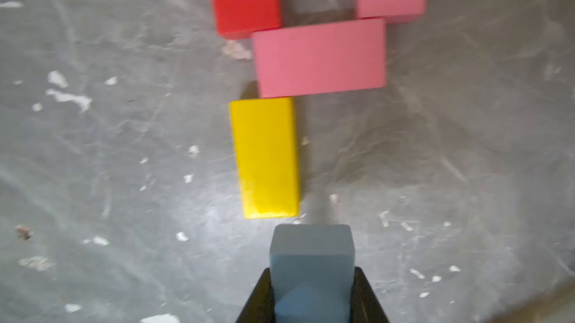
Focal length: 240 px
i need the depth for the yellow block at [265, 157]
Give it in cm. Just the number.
12.3

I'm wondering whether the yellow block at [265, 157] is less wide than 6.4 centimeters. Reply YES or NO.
YES.

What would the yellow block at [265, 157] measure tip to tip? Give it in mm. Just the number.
60

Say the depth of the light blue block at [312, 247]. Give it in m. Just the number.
0.079

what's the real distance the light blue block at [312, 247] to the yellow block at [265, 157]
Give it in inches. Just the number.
2.2

